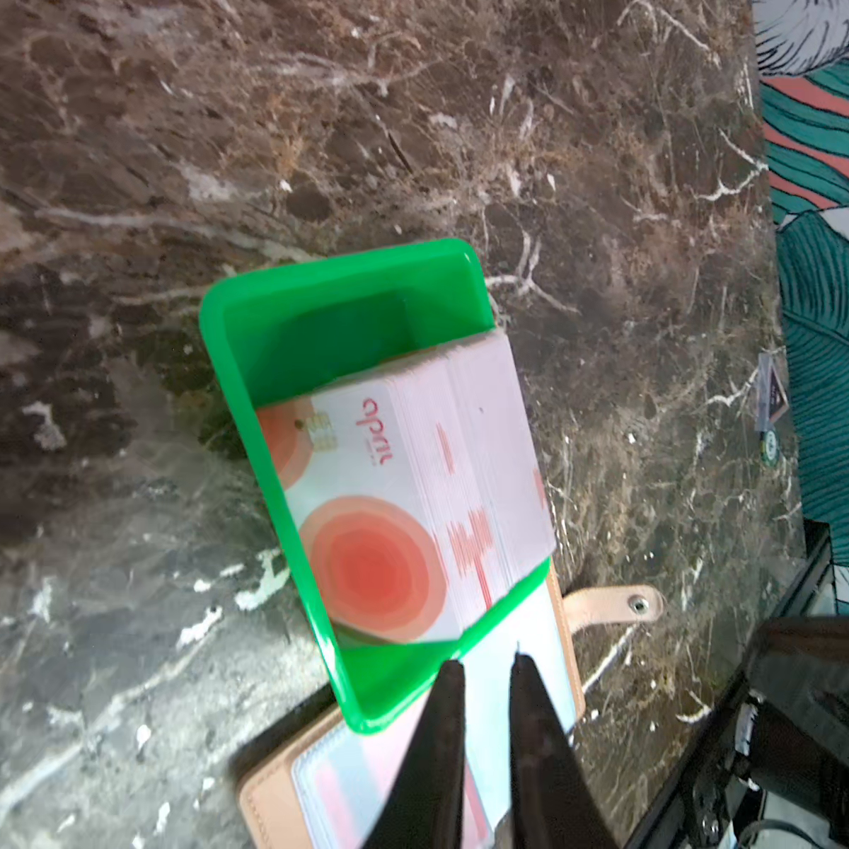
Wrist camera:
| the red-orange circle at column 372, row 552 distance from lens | 15cm |
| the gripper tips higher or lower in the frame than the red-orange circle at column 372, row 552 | Lower |
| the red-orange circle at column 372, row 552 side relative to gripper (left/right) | Left |
